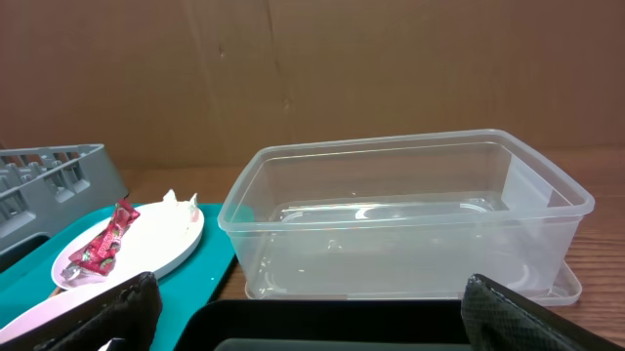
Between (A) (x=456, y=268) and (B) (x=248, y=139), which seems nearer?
(A) (x=456, y=268)

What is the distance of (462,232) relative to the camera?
0.254 meters

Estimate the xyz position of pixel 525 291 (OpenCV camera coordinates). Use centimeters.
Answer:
(19.7, 10.6, 28.5)

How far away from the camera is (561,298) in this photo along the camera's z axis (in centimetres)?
27.6

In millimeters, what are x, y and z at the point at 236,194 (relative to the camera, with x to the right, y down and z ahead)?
(-76, 21, 331)

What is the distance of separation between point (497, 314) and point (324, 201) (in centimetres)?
38.4

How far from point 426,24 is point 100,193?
2.016 feet

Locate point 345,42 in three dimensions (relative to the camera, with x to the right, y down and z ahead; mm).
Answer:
(59, -221, 529)

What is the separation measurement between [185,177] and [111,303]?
0.616 meters

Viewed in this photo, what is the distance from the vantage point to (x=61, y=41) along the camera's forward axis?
0.617 meters

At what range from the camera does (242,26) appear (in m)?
0.545

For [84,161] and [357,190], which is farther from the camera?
[84,161]

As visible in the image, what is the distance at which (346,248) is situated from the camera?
278 mm

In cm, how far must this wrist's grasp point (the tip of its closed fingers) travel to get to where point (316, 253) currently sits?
19.4

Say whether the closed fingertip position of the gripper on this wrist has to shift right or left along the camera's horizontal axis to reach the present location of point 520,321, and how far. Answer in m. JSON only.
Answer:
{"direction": "right", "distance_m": 0.047}

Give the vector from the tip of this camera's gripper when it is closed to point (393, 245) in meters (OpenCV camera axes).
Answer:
(0.072, 0.026, 0.177)

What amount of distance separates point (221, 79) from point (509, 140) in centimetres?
48.1

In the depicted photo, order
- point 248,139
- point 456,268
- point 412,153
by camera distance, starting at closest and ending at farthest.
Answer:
point 456,268 → point 412,153 → point 248,139

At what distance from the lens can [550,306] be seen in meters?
0.281

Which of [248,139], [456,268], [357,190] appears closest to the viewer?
[456,268]

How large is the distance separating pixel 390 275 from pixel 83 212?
0.500 m

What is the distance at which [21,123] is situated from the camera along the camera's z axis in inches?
28.80

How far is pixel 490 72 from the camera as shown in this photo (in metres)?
0.516

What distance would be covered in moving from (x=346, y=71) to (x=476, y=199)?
29.5 cm

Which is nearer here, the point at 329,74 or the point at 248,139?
the point at 329,74

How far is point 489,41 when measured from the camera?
1.622 feet

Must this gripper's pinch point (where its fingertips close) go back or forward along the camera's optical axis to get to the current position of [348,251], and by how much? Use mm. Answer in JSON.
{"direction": "forward", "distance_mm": 185}
